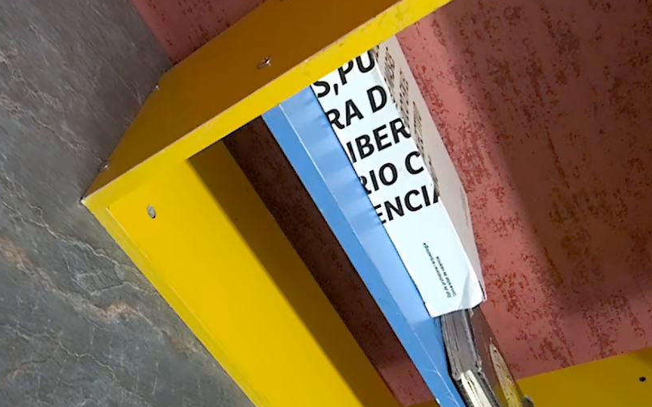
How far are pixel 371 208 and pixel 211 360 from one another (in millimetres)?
159

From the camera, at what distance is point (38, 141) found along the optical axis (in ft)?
1.038

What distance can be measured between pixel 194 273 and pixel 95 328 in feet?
0.354

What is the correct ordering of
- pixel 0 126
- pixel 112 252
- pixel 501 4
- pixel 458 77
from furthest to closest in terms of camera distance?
pixel 458 77, pixel 501 4, pixel 112 252, pixel 0 126

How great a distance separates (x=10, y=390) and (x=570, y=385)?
594 mm

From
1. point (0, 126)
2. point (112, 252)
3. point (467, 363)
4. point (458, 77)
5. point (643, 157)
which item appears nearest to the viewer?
point (0, 126)

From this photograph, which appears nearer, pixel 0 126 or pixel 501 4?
pixel 0 126

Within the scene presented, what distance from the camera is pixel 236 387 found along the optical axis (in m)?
0.415

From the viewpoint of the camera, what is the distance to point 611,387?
631 millimetres

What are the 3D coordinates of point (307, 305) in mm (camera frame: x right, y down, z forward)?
(-24, 103, 579)

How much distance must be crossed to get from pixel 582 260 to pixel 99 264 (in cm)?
55.4

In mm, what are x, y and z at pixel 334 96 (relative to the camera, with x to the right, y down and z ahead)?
(2, -64, 369)

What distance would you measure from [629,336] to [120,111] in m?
0.660

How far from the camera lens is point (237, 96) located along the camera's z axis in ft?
1.000

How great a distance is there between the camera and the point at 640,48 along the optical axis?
554 millimetres

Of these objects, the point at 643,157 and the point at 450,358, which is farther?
the point at 643,157

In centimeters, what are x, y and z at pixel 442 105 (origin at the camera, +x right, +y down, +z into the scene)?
(10.8, -8.9, 58.2)

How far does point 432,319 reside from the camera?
1.463 feet

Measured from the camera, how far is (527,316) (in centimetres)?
73.1

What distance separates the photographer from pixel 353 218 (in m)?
0.349

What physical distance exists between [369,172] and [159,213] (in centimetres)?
15.4

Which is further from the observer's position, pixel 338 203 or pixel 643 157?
pixel 643 157

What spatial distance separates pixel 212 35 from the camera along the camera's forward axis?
21.47 inches
